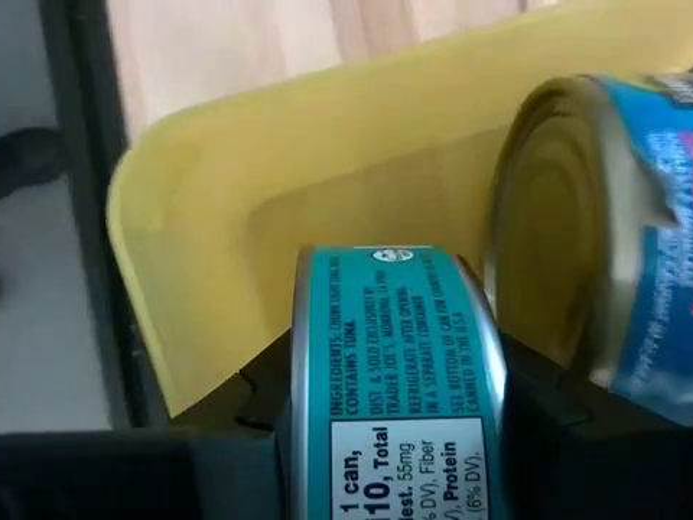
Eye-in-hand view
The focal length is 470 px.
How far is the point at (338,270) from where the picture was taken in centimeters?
About 8.7 centimeters.
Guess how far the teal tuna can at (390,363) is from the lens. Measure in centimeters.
About 7.1 centimeters.
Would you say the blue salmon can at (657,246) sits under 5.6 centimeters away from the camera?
No.
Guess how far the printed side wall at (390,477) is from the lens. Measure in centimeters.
About 6.3 centimeters.
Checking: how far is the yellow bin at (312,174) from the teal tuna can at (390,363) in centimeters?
About 8.5 centimeters.
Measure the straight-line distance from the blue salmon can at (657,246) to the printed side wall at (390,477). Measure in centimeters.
About 5.5 centimeters.
